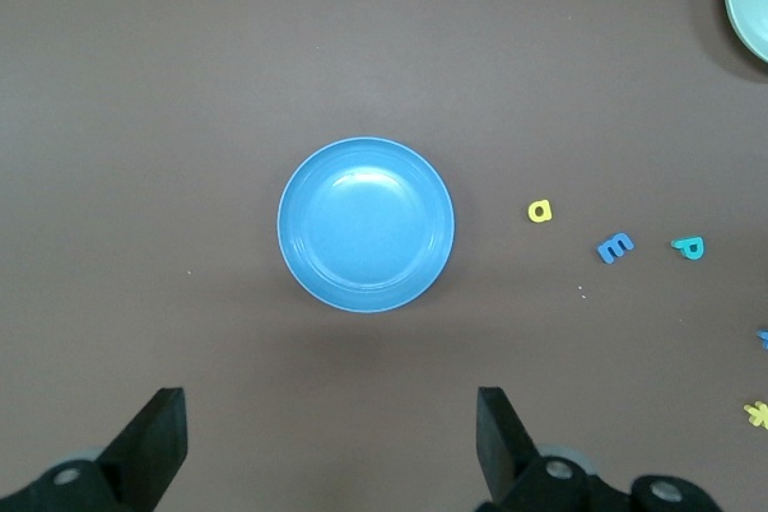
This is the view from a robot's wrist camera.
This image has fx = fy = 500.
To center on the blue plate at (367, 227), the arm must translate right.
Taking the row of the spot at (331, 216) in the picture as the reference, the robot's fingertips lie below it.
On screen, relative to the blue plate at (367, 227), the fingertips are lower.
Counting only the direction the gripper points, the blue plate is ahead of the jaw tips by 40.8 cm.
